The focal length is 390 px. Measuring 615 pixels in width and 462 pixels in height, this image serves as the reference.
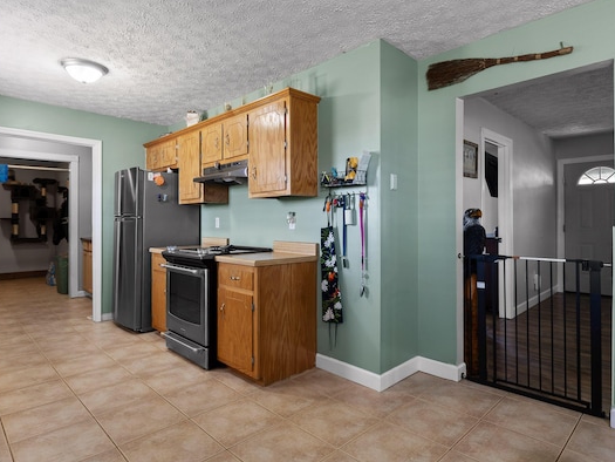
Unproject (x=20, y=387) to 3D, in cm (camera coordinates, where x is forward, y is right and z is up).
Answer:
(272, -201, -110)

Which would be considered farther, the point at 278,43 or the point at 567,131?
the point at 567,131

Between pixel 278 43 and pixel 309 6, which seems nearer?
pixel 309 6

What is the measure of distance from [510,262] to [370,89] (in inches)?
129

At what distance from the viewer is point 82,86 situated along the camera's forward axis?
358 cm

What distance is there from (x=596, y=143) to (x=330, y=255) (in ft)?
17.2

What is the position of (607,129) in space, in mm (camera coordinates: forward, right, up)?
(5463, 4157, 1408)

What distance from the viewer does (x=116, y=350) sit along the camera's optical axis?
3.54m

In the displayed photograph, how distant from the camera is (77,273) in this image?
6.02 meters

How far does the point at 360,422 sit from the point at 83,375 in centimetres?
210

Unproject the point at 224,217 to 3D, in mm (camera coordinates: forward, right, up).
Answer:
(4206, -902, 147)

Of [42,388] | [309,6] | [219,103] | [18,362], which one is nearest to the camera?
[309,6]

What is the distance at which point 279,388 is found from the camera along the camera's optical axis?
275 cm

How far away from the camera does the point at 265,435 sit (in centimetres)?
214

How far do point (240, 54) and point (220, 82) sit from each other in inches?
26.1

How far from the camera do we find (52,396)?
2580 millimetres

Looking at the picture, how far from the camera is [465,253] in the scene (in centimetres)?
305

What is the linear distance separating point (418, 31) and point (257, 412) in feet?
8.74

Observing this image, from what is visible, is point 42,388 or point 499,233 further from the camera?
point 499,233

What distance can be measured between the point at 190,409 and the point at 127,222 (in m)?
2.45

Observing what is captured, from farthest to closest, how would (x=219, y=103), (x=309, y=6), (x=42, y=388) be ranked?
1. (x=219, y=103)
2. (x=42, y=388)
3. (x=309, y=6)

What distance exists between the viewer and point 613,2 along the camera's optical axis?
2206 millimetres

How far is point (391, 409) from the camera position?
245cm
